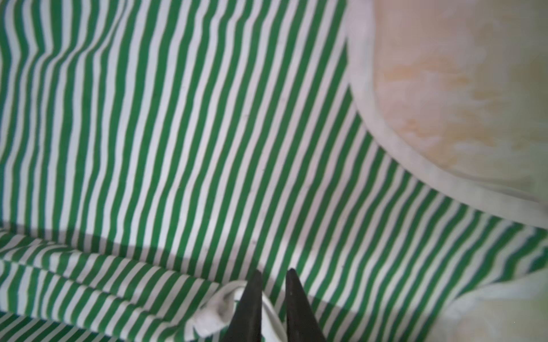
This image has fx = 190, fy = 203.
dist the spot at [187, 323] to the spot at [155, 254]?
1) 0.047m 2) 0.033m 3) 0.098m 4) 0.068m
1) 0.047m

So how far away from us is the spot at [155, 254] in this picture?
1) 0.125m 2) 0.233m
1) 0.125m

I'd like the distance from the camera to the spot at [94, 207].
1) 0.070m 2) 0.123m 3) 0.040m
2) 0.123m

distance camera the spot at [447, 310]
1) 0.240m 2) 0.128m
2) 0.128m

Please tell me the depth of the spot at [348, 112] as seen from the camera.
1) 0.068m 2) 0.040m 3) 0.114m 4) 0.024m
3) 0.114m

